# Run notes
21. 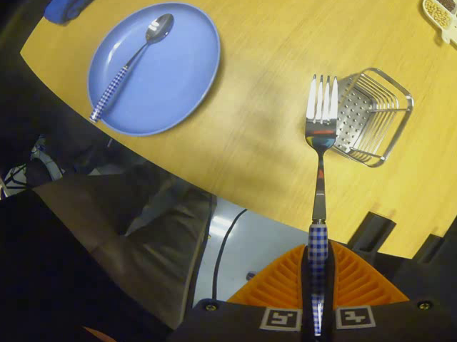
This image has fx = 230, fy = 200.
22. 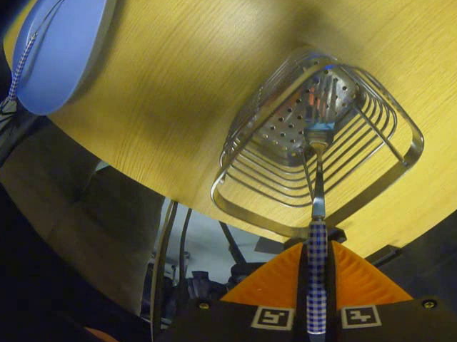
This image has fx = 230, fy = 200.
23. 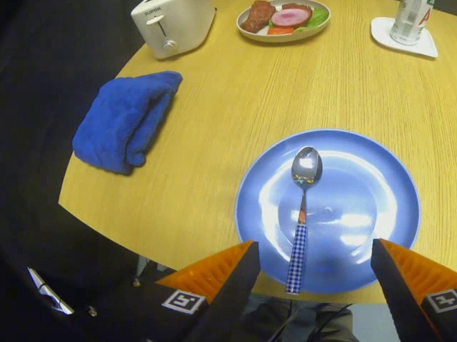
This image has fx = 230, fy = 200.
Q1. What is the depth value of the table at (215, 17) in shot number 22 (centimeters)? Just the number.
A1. 15.3

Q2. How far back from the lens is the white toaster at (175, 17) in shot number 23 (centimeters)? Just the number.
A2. 33.9

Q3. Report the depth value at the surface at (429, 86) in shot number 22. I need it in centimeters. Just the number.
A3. 14.5

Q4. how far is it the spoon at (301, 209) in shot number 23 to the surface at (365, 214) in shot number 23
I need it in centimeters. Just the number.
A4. 7.4

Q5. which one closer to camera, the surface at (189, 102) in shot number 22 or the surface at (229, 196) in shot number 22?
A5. surface at (189, 102) in shot number 22

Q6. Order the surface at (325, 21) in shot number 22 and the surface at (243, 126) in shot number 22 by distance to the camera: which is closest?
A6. surface at (325, 21) in shot number 22

